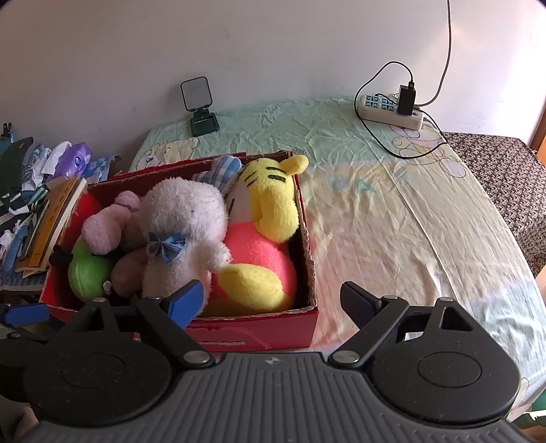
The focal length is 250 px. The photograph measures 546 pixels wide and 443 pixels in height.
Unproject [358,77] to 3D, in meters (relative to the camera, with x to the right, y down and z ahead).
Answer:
(0.236, -0.399, 0.601)

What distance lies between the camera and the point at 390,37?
50.1 centimetres

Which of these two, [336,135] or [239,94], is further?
[239,94]

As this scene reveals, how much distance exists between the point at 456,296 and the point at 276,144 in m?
0.44

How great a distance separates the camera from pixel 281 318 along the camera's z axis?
0.17 metres

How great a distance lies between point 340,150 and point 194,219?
38.9 cm

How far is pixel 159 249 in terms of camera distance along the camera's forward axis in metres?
0.19

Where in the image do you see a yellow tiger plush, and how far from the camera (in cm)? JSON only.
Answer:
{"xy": [270, 204], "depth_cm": 21.1}

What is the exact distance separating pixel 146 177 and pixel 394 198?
1.256 feet

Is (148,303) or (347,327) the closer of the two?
(148,303)

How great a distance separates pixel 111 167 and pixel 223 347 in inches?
23.69

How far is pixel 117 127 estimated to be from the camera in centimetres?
61.9

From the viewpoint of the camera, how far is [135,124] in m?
0.63

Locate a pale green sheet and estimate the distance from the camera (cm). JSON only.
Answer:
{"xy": [392, 222], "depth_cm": 36.9}

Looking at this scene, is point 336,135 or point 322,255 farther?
point 336,135

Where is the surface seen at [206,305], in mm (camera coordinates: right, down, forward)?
(-50, 63, 179)

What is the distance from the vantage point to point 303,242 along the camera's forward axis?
0.21m

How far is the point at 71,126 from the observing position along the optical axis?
569 millimetres

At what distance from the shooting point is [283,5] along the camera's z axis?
0.44 m
